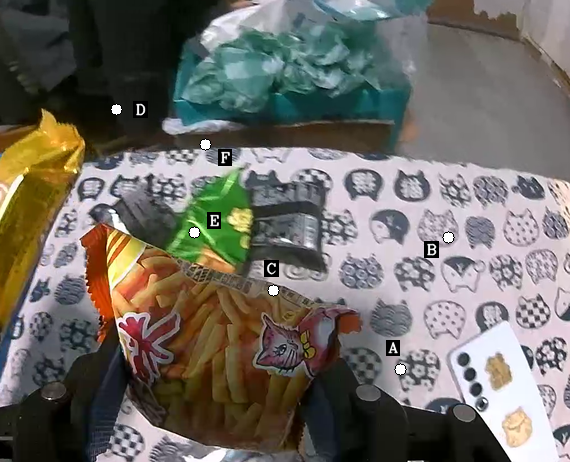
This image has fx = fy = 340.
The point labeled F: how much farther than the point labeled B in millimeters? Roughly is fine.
Approx. 196 mm
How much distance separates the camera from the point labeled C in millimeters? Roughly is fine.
Approx. 99 mm
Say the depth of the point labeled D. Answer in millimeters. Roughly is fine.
Approx. 451 mm
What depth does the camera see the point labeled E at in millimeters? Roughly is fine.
Approx. 255 mm
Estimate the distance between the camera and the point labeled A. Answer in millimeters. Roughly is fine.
Approx. 262 mm
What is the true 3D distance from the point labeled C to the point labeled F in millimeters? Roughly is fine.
Approx. 449 mm
